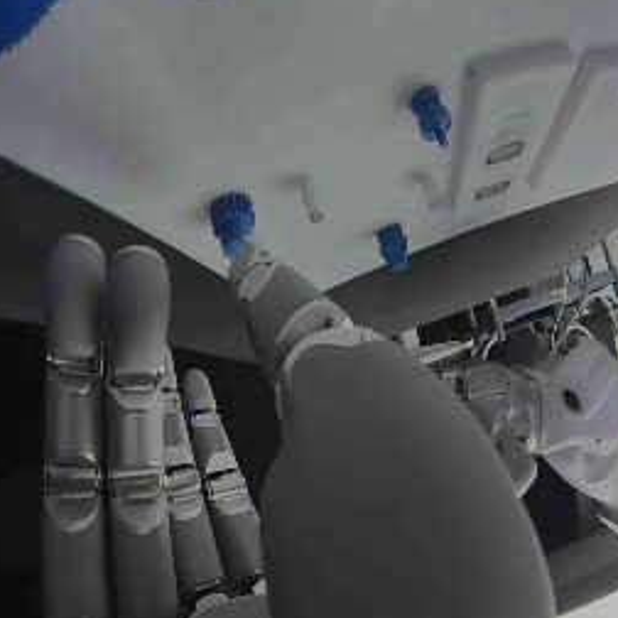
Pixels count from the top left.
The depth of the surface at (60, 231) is 13.1 centimeters.
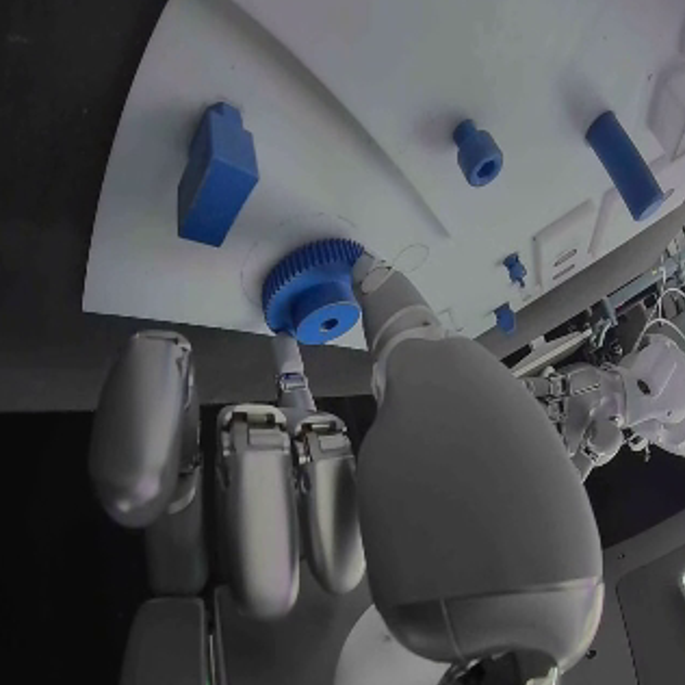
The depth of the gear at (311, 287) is 13.6 centimeters.
